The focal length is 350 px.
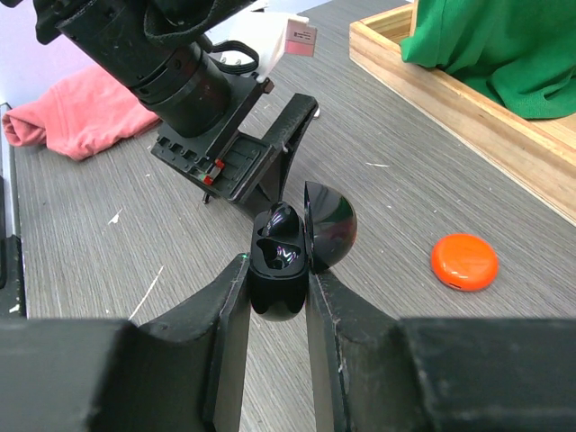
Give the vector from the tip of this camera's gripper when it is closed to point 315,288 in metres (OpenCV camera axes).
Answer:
(0.012, 0.002, -0.045)

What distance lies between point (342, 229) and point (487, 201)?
28.1 centimetres

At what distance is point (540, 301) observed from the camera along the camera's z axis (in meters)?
0.267

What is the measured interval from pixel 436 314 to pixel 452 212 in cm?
10.7

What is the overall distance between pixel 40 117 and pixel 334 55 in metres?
0.431

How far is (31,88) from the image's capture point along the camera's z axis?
0.599m

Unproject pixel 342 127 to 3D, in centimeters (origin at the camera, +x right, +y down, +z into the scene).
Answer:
(7.3, -11.4, 43.4)

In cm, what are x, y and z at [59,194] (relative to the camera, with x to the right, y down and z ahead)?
(-26.9, -3.0, 42.2)

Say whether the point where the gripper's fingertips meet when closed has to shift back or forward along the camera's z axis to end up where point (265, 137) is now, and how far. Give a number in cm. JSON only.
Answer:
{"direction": "forward", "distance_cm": 11.4}

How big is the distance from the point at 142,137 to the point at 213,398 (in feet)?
1.528

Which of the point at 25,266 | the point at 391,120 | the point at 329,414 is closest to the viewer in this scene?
the point at 329,414

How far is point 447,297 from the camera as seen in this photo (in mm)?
280

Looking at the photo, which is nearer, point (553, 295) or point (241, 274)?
point (241, 274)

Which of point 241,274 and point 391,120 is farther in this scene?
point 391,120

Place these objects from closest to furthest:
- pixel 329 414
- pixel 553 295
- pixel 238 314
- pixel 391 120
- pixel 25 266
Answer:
pixel 329 414
pixel 238 314
pixel 553 295
pixel 25 266
pixel 391 120

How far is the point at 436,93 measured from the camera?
397mm

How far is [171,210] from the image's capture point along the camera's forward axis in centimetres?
38.1

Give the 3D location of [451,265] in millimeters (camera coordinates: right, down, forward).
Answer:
(132, 35, 276)

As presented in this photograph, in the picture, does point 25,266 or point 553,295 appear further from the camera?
point 25,266

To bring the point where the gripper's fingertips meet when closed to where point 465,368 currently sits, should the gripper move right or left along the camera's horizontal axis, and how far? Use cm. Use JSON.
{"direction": "right", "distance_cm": 1.8}

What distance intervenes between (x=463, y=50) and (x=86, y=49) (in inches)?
13.90

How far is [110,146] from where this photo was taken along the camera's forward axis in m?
0.467

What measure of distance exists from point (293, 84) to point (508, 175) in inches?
12.02

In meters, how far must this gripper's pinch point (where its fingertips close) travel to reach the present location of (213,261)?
0.193

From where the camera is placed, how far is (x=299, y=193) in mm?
372

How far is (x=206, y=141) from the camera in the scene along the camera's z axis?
25.3cm

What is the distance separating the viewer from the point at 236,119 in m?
0.255
